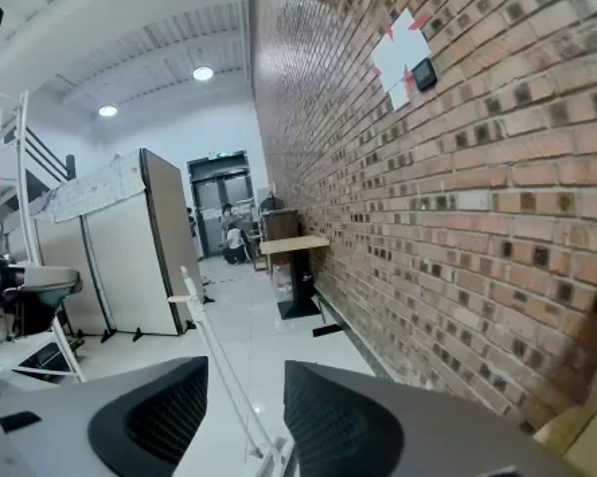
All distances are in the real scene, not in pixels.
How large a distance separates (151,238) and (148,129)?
5.927 meters

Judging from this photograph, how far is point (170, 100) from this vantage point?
5.034 meters

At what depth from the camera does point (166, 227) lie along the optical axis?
1.606 metres

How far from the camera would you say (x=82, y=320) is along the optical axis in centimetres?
135.2

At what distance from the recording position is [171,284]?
1530mm

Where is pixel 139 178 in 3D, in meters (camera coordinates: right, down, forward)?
(-1.293, -0.555, 1.345)

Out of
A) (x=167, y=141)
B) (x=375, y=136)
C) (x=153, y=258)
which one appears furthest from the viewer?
(x=167, y=141)

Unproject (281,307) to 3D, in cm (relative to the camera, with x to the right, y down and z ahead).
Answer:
(-16.2, 72.9, 208.4)

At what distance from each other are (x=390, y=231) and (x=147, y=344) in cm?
209.4

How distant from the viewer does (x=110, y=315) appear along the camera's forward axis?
4.825 ft

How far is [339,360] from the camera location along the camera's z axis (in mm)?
1242

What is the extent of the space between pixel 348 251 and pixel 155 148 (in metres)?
6.558

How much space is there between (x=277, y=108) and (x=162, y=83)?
16.344 feet

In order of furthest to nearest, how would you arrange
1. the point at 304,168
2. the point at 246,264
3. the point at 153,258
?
the point at 246,264 → the point at 304,168 → the point at 153,258

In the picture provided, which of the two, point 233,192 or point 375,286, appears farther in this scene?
point 233,192

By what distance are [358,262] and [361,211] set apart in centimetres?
32.5

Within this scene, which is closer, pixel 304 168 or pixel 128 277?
pixel 128 277

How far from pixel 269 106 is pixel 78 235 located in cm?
365.1

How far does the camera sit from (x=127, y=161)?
1325 mm

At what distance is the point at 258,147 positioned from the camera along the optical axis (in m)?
5.925

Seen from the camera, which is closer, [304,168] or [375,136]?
[375,136]

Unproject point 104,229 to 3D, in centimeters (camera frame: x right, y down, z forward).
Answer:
(-180.6, -14.5, 137.2)

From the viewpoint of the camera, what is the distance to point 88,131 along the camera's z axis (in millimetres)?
3671
